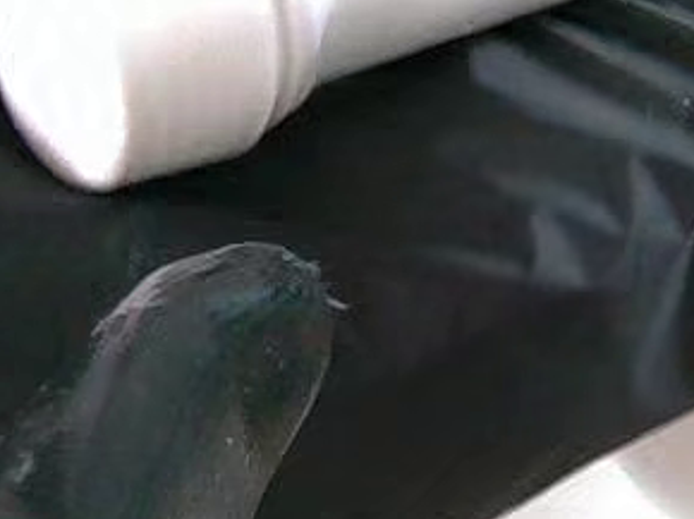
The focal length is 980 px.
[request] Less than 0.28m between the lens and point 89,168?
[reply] Yes
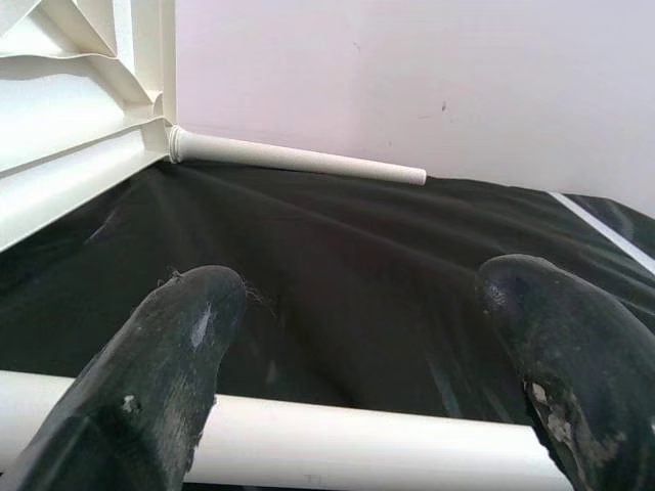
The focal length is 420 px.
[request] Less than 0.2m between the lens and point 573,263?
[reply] No
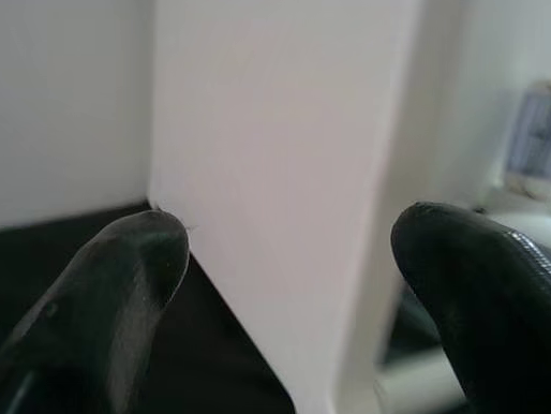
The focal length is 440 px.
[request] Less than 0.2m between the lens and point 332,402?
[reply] No
